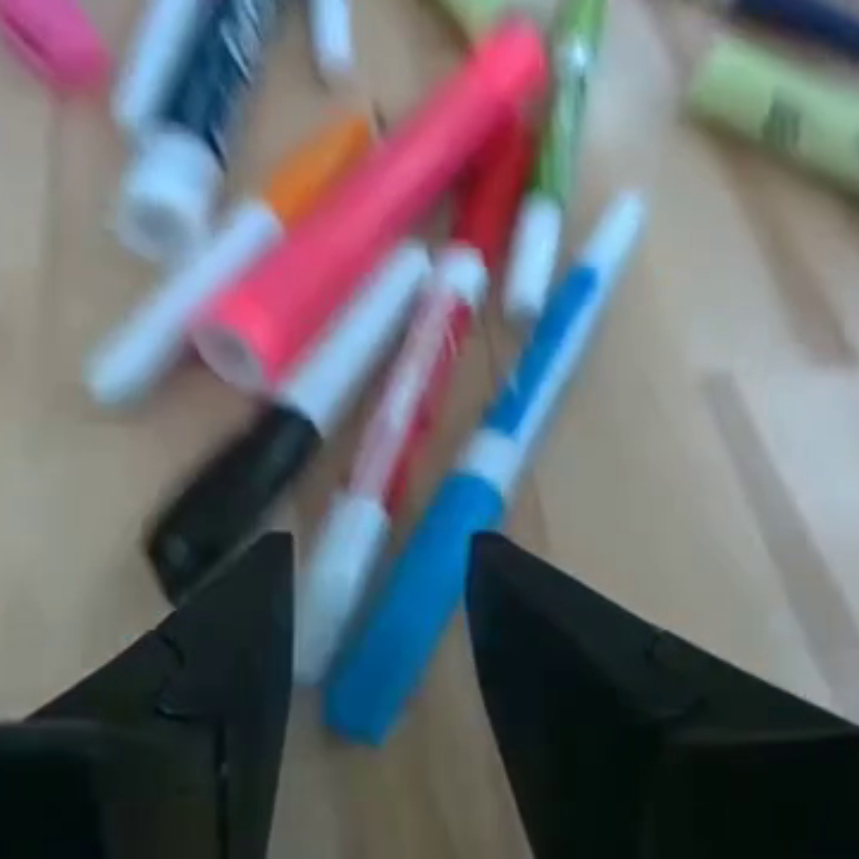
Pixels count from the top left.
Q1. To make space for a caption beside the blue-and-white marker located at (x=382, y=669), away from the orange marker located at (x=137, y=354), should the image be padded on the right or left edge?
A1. Right.

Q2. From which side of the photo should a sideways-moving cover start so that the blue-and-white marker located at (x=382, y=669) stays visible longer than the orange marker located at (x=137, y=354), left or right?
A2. Left.

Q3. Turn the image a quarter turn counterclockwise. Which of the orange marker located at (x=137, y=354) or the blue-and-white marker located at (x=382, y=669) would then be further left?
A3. The orange marker.

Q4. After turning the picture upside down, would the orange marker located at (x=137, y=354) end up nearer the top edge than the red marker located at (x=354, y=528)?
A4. No.

